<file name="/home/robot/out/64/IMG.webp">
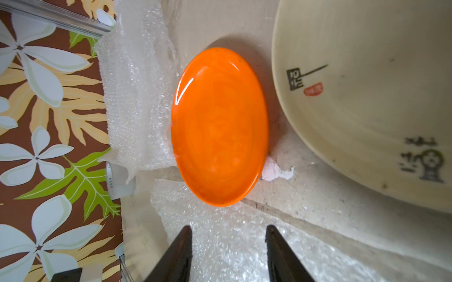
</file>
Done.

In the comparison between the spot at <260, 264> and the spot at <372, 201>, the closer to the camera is the spot at <372, 201>.
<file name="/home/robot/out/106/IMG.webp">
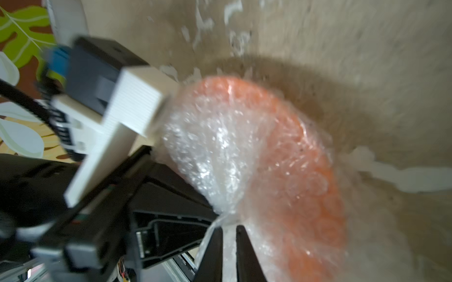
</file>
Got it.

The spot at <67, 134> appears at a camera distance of 10.4 cm.
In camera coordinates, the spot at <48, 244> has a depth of 8.4 cm.
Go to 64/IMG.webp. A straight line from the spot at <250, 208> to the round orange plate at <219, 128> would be 8.5 cm long.
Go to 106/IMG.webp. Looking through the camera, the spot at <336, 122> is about 8.4 cm away.
